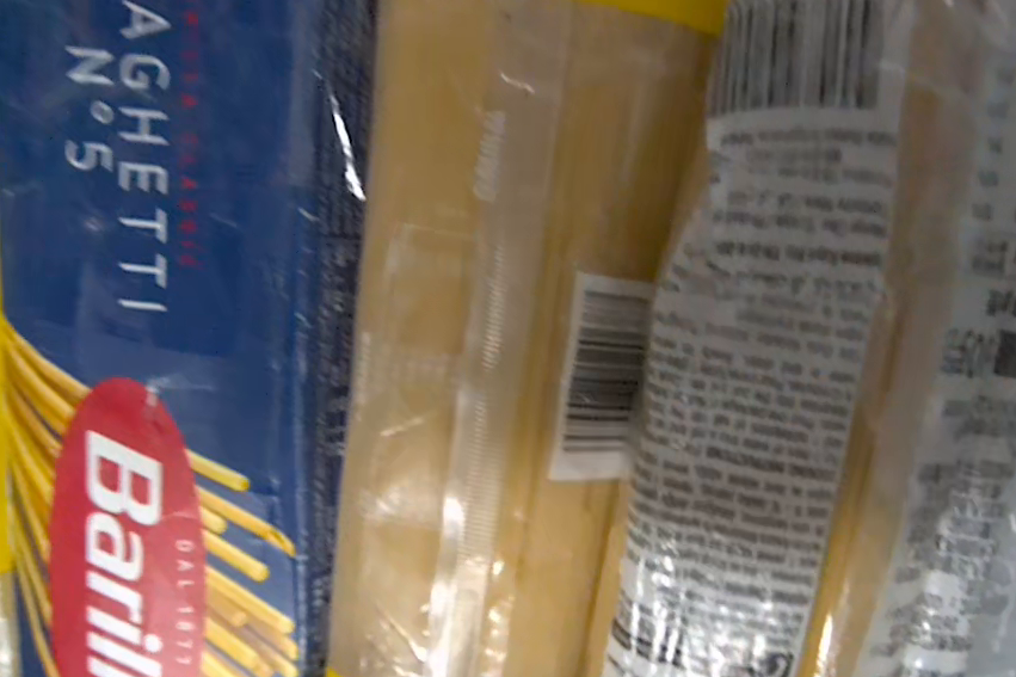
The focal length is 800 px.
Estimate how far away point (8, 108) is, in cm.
15.3
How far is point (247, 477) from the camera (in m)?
0.16
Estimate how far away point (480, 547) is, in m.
0.16
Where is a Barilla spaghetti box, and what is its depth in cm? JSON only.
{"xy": [179, 5], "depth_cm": 14.6}
